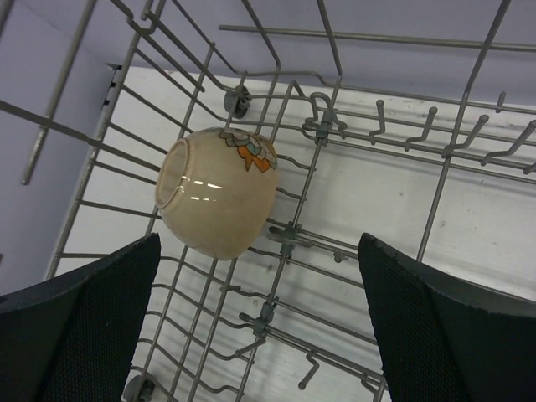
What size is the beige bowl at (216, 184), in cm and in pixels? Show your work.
Real span ≈ 9.9 cm
Opposite edges: (196, 248), (236, 128)
Apparent span = √((236 - 196)² + (248 - 128)²) = 126 px
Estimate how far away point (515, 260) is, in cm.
25.2
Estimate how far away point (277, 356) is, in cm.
30.2
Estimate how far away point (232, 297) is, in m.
0.33
